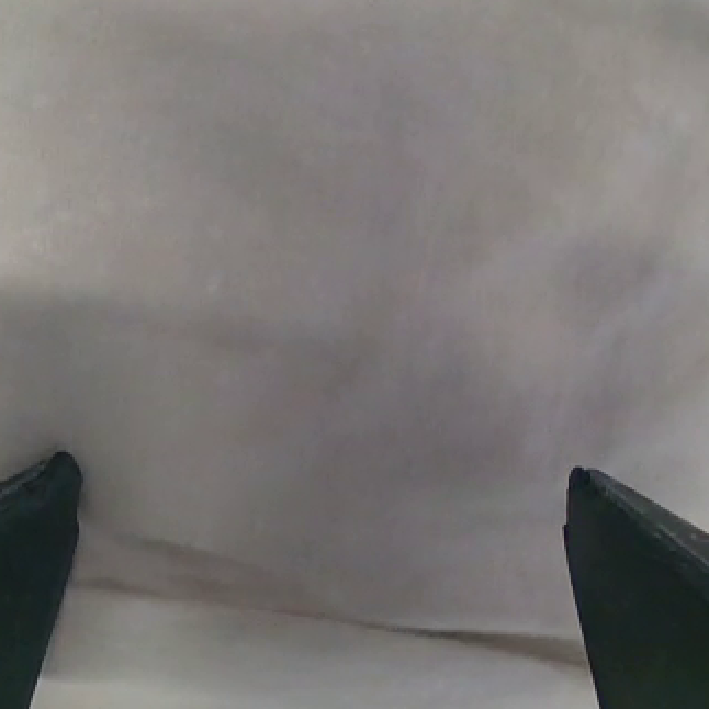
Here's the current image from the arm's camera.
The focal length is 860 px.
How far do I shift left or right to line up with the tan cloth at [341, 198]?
Right 4 millimetres
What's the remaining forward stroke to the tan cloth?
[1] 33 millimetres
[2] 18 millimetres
[1]
